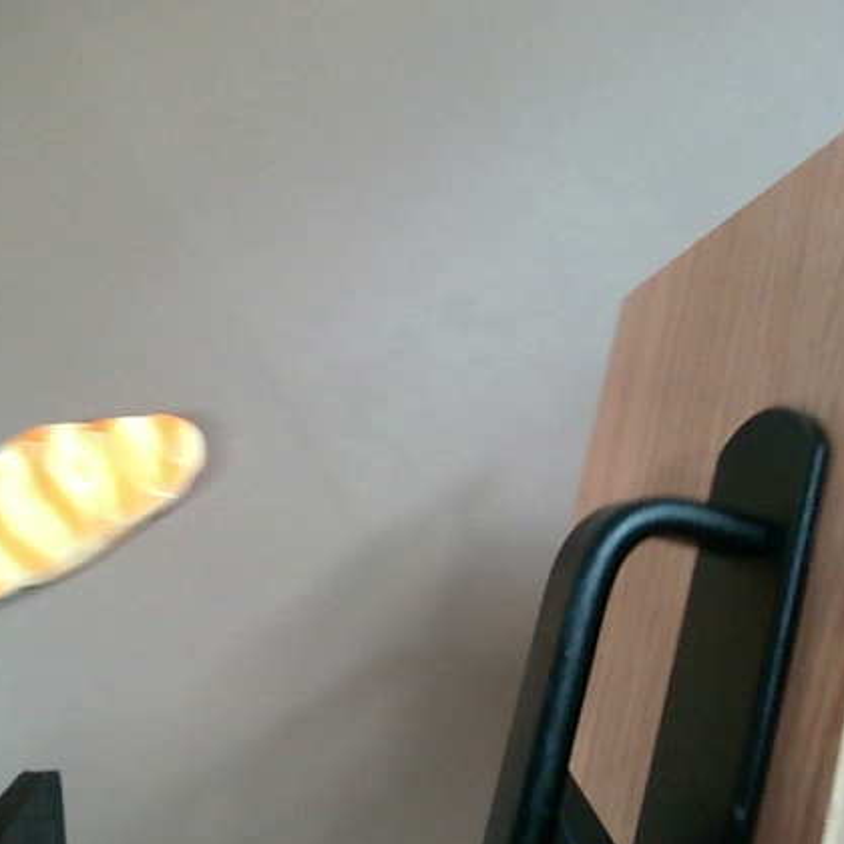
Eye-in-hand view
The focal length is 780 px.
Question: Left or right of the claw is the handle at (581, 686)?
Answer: Right

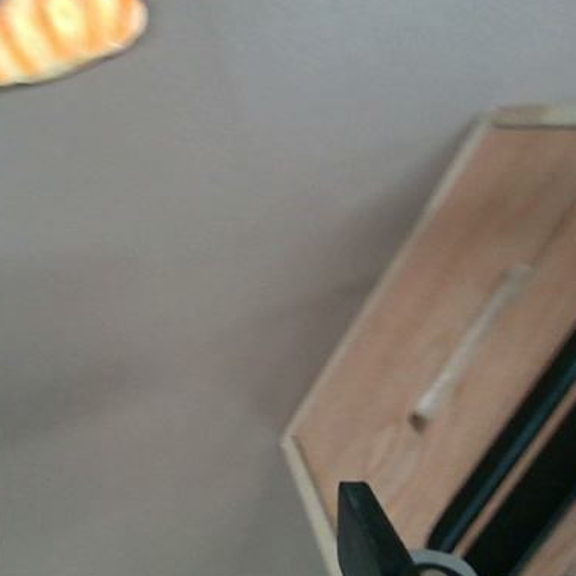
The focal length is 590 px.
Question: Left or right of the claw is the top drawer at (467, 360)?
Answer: Right

